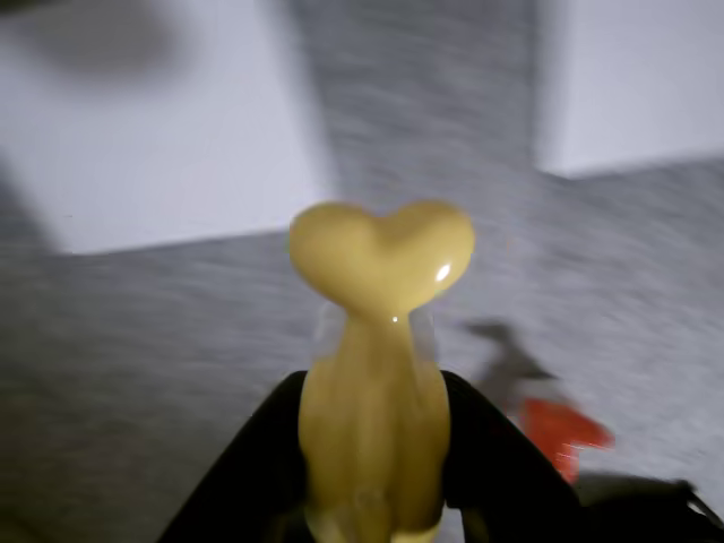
Quick sanity check: pixel (318, 191) more than 50 centimetres out from the camera?
no
